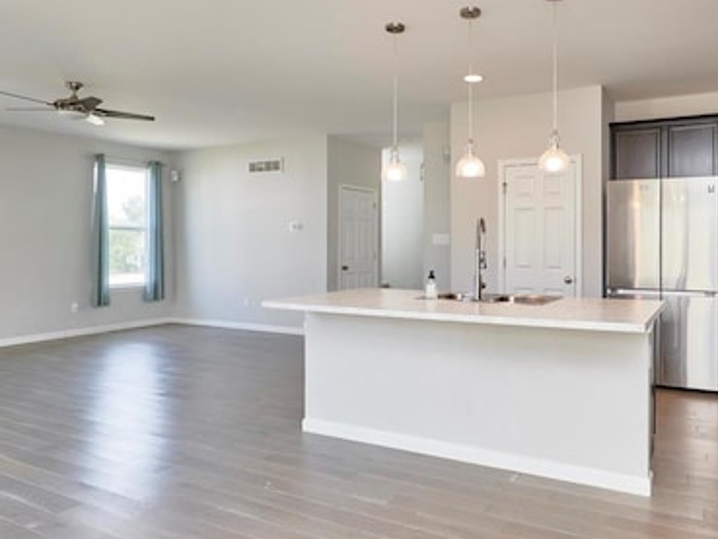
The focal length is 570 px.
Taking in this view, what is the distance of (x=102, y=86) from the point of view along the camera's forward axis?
18.7 ft

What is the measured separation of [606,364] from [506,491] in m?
0.84

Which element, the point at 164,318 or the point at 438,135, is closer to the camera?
the point at 438,135

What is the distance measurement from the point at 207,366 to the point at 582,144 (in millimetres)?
4334

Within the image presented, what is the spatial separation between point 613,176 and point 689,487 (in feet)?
10.7

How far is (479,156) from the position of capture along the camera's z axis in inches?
217

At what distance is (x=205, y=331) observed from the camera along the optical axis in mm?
8645

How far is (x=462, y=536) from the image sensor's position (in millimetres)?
2475

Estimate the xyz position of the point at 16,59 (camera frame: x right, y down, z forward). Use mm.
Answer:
(-2628, -1661, 4943)

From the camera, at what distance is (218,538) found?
104 inches

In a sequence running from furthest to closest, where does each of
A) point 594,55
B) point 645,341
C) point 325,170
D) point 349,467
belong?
point 325,170 → point 594,55 → point 349,467 → point 645,341

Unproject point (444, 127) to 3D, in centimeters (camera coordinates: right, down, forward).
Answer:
(103, -167, 656)

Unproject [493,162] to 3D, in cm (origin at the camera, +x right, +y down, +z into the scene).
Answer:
(133, -105, 539)

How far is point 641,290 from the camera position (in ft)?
15.4

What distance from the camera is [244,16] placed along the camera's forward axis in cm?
376

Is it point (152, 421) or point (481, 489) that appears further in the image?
point (152, 421)

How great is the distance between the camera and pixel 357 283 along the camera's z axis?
8.63 meters

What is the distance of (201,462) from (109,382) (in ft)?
8.26

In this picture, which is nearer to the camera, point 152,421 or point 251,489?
point 251,489

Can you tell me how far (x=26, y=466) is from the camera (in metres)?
3.64

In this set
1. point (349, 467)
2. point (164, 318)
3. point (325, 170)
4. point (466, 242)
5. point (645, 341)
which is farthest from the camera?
point (164, 318)

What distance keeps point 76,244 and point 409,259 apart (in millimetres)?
5294

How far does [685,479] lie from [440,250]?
4153 millimetres
